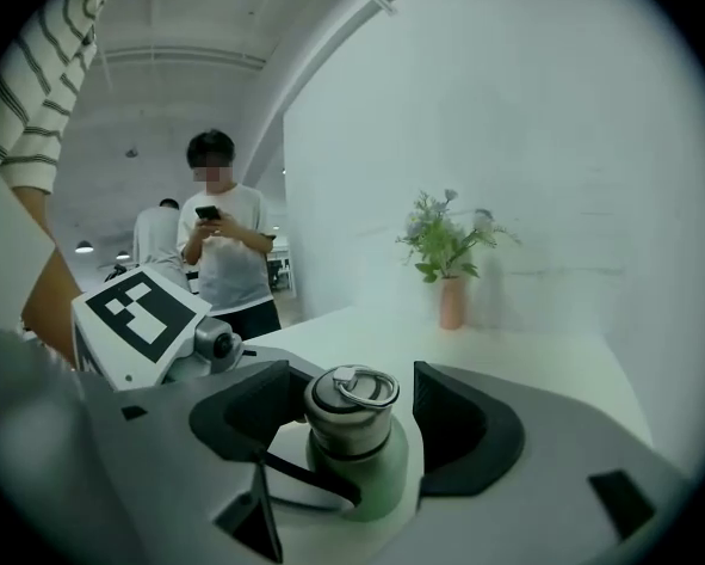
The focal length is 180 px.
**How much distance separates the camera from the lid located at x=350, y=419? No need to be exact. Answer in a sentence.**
Along the camera's viewing axis, the lid located at x=350, y=419 is 3 inches out.

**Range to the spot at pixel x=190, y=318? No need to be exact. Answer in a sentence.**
The spot at pixel x=190, y=318 is at a depth of 3 inches.

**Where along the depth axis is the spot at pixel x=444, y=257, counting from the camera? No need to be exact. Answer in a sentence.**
From the lens, the spot at pixel x=444, y=257 is about 15 inches away.

